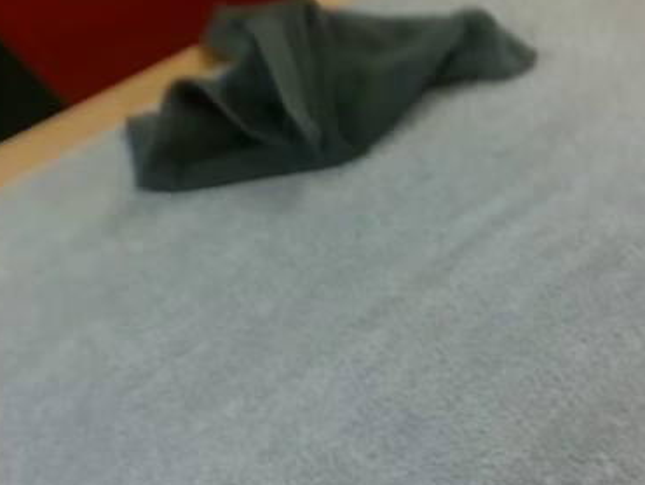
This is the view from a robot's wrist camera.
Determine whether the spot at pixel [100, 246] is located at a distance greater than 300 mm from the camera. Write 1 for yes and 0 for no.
1
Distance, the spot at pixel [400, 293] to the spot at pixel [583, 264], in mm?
around 95 mm
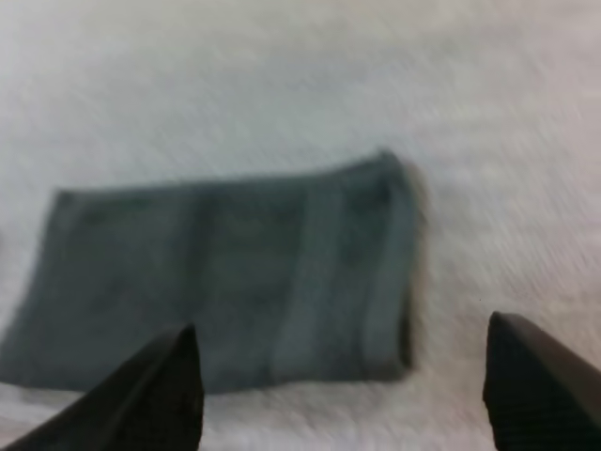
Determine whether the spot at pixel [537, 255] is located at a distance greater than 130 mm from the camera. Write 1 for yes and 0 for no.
1
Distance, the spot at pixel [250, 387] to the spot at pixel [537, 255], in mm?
around 172 mm
